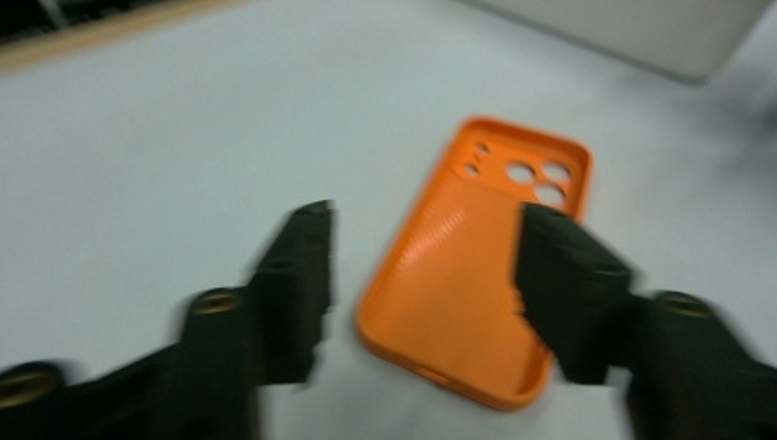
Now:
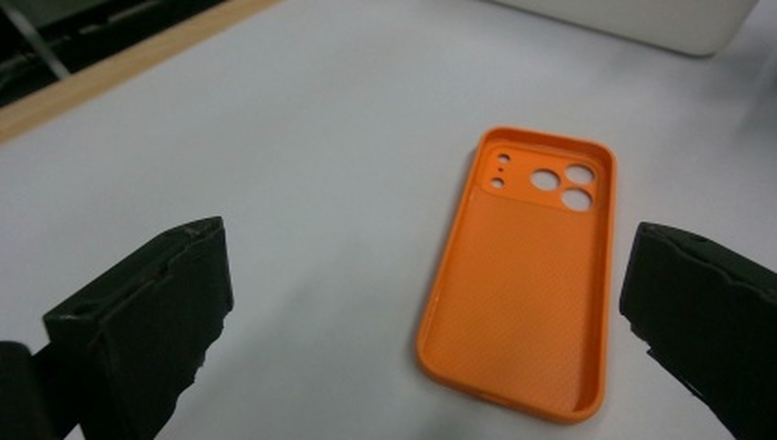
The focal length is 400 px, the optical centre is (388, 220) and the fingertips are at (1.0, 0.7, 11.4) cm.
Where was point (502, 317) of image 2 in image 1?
[453, 296]
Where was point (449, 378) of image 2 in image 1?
[388, 348]
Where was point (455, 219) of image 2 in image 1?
[420, 195]
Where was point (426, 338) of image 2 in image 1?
[369, 307]
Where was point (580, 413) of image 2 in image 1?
[520, 397]
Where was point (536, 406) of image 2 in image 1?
[473, 385]
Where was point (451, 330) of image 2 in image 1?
[398, 303]
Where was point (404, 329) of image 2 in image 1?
[350, 298]
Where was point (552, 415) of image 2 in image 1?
[491, 397]
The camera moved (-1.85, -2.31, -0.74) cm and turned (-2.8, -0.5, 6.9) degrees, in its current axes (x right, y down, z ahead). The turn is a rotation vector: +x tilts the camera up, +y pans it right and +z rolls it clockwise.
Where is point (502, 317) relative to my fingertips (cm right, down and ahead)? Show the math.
In image 1: (453, 296)
Lens distortion: small
Without the rotation = (453, 296) rotated by (2.8, 0.5, -6.9) degrees = (464, 268)
Shift in y = 268 − 317 = -49 px
Pixels from centre = 268 − 220 = 48 px
Depth = (focal length × move down − pixels from centre × move ahead) ÷ shift = (400 × (-2.31) − 48 × (-0.74)) ÷ (-49) = (-924 − (-35.52)) ÷ (-49) = -888.48 ÷ (-49) = 18.1 cm
Right of the camera = (x − centre x) × depth ÷ focal length = (502 − 388) × 18.1 ÷ 400 = 5.2 cm
Down from the camera = (y − centre y) × depth ÷ focal length = (317 − 220) × 18.1 ÷ 400 = 4.4 cm
Offset = (right, down, depth) − fingertips = (5.2, 4.4, 18.1) − (1.0, 0.7, 11.4) = (4.2, 3.7, 6.7) cm
Between the fingers? no
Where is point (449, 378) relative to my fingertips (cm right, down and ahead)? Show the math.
In image 1: (388, 348)
Lens distortion: small
Without the rotation = (388, 348) rotated by (2.8, 0.5, -6.9) degrees = (405, 326)
Shift in y = 326 − 378 = -52 px
Pixels from centre = 326 − 220 = 106 px
Depth = (focal length × move down − pixels from centre × move ahead) ÷ shift = (400 × (-2.31) − 106 × (-0.74)) ÷ (-52) = (-924 − (-78.44)) ÷ (-52) = -845.56 ÷ (-52) = 16.3 cm
Right of the camera = (x − centre x) × depth ÷ focal length = (449 − 388) × 16.3 ÷ 400 = 2.5 cm
Down from the camera = (y − centre y) × depth ÷ focal length = (378 − 220) × 16.3 ÷ 400 = 6.4 cm
Offset = (right, down, depth) − fingertips = (2.5, 6.4, 16.3) − (1.0, 0.7, 11.4) = (1.5, 5.7, 4.9) cm
Between the fingers? no
